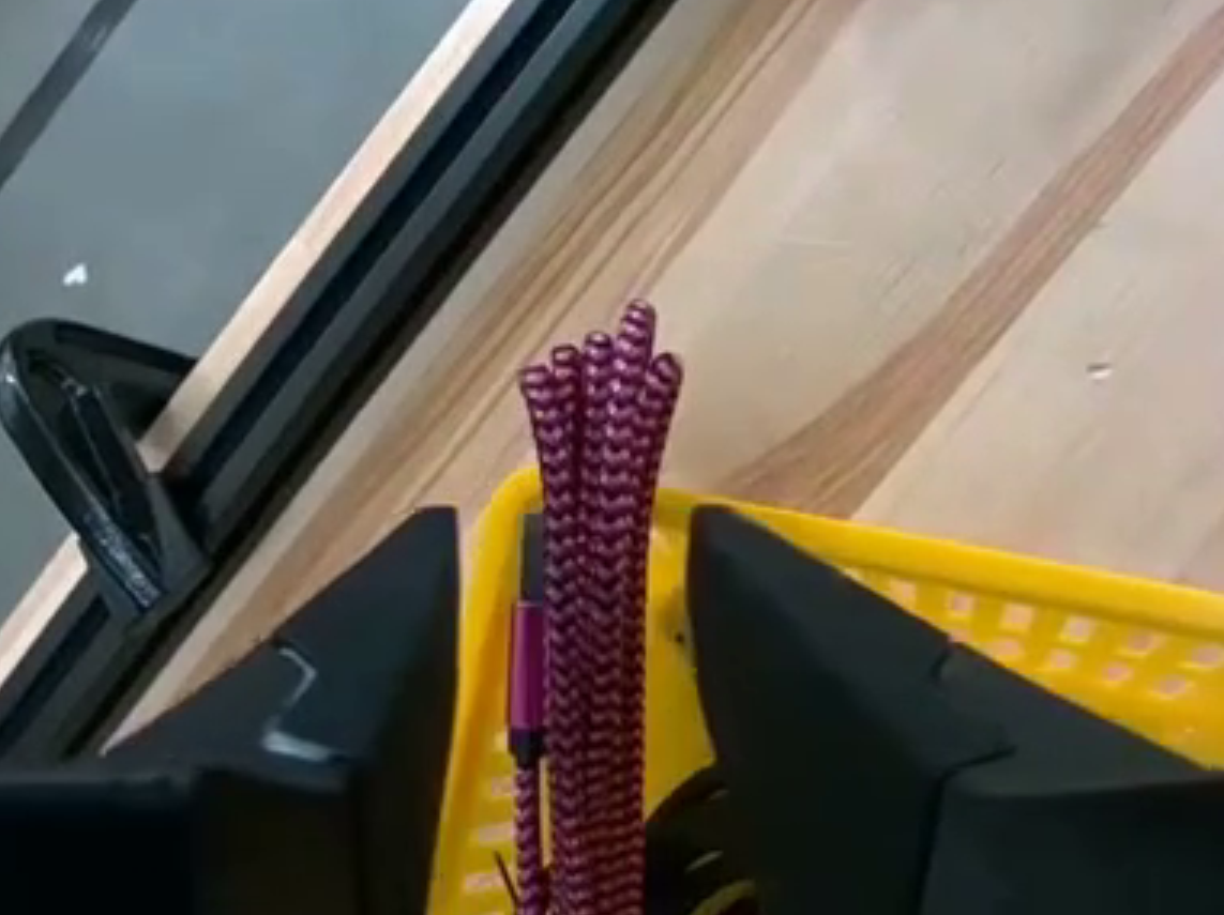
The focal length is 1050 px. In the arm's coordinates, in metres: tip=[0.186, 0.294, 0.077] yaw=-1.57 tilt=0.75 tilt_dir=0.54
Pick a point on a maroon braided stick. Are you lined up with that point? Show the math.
Maroon braided stick: pixel (612, 518)
Where the gripper would land if lowered vertically: (612, 568)
Offset right in the picture ≈ 0.000 m
Offset up in the picture ≈ 0.006 m
Picture right, in the arm's axes = (cos(yaw), sin(yaw)) = (cos(-1.57), sin(-1.57)) = (0.001, -1.000)
Picture up, in the arm's axes = (-sin(yaw), cos(yaw)) = (1.000, 0.001)
Move = offset right · picture right + offset up · picture up = 0.000 · (0.001, -1.000) + 0.006 · (1.000, 0.001) = (0.006, 0.000) m
Goal = tip + move = (0.186, 0.294) + (0.006, 0.000) = (0.192, 0.294) m
Length of the move = √(0.006² + 0.000²) = 0.006 m
Lined up (within 0.02 m)? 0.006 < 0.02, so yes
